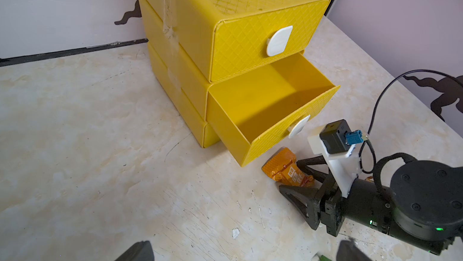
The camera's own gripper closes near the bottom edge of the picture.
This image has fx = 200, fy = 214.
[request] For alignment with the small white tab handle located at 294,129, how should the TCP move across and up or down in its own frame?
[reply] 7.8cm right; 2.9cm down
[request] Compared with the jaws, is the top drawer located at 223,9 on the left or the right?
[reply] left
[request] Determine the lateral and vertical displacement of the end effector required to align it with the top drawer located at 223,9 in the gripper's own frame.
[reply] 1.7cm left; 10.5cm up
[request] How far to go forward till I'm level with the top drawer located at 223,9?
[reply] around 16.8cm
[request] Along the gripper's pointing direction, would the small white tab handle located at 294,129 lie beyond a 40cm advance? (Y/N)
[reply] N
